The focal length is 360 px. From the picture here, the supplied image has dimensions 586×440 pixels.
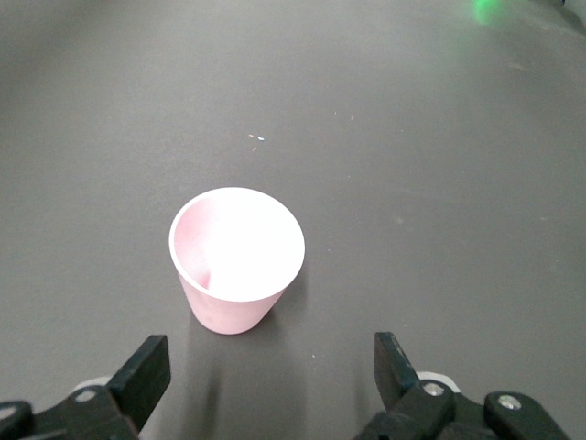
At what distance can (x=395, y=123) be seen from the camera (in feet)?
1.463

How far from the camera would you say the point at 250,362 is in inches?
9.45

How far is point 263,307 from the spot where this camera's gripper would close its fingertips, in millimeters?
42

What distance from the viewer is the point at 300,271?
291mm

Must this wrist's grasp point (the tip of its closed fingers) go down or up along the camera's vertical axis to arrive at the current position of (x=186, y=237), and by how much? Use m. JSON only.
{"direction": "up", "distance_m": 0.054}

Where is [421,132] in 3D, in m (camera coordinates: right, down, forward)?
(0.159, -0.116, 0.447)

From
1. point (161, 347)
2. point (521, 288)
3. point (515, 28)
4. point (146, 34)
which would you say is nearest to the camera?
point (161, 347)

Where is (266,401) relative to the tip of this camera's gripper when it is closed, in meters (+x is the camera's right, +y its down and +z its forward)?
(-0.008, 0.053, 0.064)

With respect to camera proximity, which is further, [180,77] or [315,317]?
[180,77]

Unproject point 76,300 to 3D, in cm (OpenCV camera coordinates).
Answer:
(-14.9, 5.2, 23.9)

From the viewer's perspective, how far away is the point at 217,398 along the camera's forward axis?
0.223 meters

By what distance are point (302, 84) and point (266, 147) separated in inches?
5.24

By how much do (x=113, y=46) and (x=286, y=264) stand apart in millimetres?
372

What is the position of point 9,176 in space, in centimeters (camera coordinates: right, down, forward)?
(-23.1, -3.8, 28.4)

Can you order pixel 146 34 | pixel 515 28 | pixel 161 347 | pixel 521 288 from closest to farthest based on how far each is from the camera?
pixel 161 347, pixel 521 288, pixel 146 34, pixel 515 28

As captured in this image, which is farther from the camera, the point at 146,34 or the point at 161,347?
the point at 146,34

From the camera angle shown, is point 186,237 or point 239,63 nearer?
point 186,237

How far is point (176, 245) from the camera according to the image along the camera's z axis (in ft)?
0.655

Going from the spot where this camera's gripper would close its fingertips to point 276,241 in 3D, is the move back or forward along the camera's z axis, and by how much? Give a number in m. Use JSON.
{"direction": "forward", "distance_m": 0.064}

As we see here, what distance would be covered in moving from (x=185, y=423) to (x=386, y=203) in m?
0.257

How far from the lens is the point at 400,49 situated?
0.577 meters

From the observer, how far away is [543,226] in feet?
1.278

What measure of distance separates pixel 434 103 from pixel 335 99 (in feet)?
0.503

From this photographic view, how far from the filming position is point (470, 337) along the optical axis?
0.944 ft

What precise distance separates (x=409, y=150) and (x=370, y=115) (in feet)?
0.231

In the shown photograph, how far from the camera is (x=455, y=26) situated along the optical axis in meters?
0.691

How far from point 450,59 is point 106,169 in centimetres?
56.4
